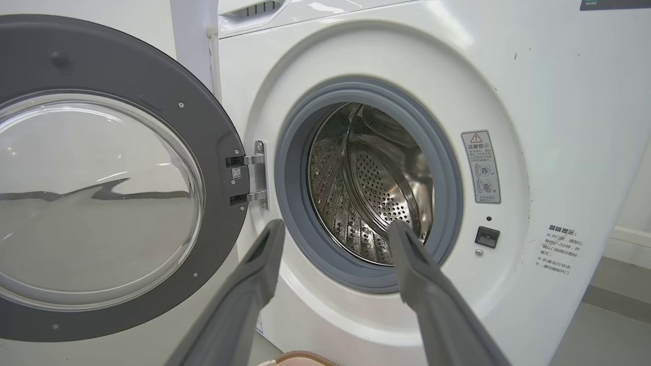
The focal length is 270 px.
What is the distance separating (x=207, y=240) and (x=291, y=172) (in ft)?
0.659

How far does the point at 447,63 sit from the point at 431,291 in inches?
11.51

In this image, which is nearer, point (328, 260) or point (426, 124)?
point (426, 124)

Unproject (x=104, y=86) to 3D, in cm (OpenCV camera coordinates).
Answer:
(-29.7, -12.9, 35.8)

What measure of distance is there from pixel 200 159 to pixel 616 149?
0.513 metres

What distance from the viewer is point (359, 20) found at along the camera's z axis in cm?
33.6

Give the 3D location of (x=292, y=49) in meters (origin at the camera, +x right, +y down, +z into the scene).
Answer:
(-0.050, -0.201, 0.417)

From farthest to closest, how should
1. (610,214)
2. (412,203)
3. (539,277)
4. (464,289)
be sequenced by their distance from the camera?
(412,203) → (464,289) → (539,277) → (610,214)

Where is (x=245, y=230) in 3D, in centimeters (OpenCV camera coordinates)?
(-18.3, 11.0, 60.0)

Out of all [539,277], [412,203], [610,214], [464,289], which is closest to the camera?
[610,214]

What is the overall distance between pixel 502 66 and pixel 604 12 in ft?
0.255

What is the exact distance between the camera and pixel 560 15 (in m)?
0.220

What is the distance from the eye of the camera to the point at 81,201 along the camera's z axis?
356 millimetres

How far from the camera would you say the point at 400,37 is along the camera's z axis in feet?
1.052

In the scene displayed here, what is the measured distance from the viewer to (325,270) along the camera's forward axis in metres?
0.487

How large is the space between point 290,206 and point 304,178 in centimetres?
7.8

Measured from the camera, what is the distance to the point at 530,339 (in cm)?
27.2

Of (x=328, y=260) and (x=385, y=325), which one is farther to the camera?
(x=328, y=260)

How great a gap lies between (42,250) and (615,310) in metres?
1.484

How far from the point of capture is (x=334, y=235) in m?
0.578

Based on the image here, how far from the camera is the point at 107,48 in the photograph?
35.3 cm

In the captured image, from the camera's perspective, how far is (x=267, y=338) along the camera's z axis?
0.657 metres

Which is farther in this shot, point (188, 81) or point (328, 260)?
point (328, 260)
